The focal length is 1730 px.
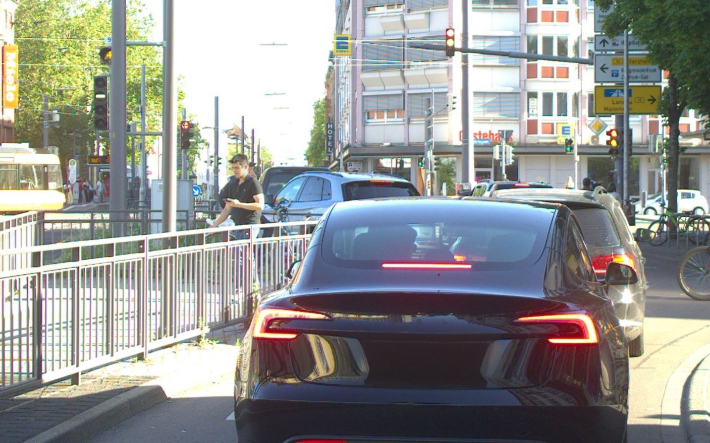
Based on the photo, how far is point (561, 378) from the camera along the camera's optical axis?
7.37 meters

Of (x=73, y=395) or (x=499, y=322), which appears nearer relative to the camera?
(x=499, y=322)

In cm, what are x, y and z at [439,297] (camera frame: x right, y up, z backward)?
(36, -32, -745)

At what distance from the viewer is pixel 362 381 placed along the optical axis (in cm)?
740

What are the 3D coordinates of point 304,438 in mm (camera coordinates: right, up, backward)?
(-223, -944, -7567)

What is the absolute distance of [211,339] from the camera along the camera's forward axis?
14.5 meters

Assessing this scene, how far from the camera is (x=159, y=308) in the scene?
12876mm

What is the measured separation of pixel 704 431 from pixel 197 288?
4.72 meters

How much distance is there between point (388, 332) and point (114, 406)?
140 inches

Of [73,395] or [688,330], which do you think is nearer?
[73,395]

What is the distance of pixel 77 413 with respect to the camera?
1043 cm

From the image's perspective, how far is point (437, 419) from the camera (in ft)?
24.3

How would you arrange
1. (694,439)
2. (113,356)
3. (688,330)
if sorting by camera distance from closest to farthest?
(694,439) < (113,356) < (688,330)

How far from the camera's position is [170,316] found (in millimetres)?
13326

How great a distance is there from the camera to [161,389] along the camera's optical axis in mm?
11494

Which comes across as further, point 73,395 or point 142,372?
point 142,372

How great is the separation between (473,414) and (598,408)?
55 centimetres

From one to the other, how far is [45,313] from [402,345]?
156 inches

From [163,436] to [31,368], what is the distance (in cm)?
93

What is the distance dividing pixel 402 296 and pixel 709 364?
24.7 ft

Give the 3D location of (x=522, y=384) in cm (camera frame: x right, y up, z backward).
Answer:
(71, -69, -738)

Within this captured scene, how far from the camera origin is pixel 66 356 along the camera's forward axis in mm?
11047

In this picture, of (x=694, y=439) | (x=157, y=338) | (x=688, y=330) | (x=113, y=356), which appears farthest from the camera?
(x=688, y=330)
